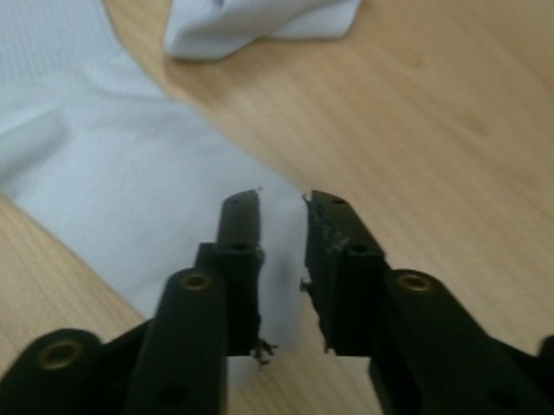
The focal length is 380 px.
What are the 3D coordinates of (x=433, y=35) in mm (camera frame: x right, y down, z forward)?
(87, -97, 218)

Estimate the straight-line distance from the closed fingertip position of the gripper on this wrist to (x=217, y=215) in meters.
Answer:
0.056

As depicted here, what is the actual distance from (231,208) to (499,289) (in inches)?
6.02

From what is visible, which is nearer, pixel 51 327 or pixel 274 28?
pixel 51 327

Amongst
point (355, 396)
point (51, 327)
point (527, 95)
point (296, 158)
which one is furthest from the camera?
point (527, 95)

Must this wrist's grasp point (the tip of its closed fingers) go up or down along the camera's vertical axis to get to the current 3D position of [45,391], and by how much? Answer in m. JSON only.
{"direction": "down", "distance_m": 0.019}

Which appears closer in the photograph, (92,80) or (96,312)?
(96,312)

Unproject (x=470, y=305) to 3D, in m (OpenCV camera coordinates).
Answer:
(0.089, 0.045, 0.181)

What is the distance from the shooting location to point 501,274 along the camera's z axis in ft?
0.620

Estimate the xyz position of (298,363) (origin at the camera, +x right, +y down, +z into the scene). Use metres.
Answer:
(0.009, 0.065, 0.157)

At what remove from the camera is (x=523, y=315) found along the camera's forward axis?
0.186 meters

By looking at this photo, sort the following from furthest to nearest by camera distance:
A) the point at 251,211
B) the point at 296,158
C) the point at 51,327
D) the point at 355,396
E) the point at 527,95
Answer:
the point at 527,95
the point at 296,158
the point at 355,396
the point at 51,327
the point at 251,211

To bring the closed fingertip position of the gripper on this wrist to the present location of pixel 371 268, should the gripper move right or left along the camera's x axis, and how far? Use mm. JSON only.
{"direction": "right", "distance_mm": 19}

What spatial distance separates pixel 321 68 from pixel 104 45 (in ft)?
0.351

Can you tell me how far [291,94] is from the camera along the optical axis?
0.617ft

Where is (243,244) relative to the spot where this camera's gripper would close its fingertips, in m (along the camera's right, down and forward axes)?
(-0.006, 0.001, -0.034)

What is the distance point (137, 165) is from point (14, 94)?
6.3cm

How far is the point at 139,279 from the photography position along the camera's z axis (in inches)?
5.91

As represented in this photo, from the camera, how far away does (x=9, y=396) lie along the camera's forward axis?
0.047 meters

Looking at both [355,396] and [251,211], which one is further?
[355,396]

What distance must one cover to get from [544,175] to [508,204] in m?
0.030

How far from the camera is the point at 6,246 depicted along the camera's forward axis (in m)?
0.142

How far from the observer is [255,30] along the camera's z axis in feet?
0.598

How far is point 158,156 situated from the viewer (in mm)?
163

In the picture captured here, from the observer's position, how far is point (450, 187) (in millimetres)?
195

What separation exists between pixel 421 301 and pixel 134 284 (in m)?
0.118

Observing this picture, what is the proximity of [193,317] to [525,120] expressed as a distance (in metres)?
0.225
